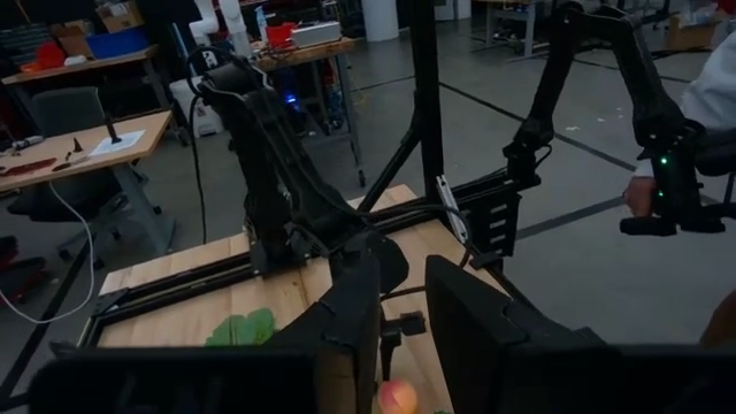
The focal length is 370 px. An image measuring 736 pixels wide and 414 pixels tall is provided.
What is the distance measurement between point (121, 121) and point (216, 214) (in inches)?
36.66

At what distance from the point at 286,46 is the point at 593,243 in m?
2.401

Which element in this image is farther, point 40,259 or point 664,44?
point 664,44

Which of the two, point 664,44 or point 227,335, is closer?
point 227,335

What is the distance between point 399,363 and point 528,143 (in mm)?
600

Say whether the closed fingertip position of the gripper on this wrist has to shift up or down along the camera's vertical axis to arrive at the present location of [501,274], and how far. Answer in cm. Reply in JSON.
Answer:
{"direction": "down", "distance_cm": 10.2}

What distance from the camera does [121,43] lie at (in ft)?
15.221

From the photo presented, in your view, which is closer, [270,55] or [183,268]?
[183,268]

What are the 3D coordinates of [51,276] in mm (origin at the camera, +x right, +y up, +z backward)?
(-2264, -465, -2610)

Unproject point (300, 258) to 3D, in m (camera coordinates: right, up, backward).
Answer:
(-0.153, -0.103, -0.815)

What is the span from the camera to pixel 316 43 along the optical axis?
2.668 m

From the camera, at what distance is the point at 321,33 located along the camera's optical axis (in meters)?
2.653

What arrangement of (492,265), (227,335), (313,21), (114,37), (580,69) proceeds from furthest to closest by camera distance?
(580,69) > (114,37) > (313,21) > (492,265) > (227,335)

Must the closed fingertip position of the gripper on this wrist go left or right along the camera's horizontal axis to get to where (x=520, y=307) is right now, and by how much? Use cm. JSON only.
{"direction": "right", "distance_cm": 1.9}

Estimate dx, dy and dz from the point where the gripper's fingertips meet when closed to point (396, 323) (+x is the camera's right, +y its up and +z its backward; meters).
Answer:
(0.026, -0.139, -0.412)

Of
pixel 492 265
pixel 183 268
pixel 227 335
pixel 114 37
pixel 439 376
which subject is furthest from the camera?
pixel 114 37

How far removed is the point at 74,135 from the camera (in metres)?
2.492

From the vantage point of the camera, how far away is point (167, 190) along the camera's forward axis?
11.453 feet

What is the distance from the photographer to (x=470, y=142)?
3.476 metres

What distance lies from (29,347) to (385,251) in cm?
261.5

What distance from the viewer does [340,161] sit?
11.385ft

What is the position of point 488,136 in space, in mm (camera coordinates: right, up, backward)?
(1113, 707, -3524)

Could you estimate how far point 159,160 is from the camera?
4242 mm

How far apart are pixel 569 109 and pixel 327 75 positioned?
2.588 m

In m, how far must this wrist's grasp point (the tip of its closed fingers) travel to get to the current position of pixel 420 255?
0.693

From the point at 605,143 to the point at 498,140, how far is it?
883 millimetres

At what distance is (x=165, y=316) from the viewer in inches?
29.41
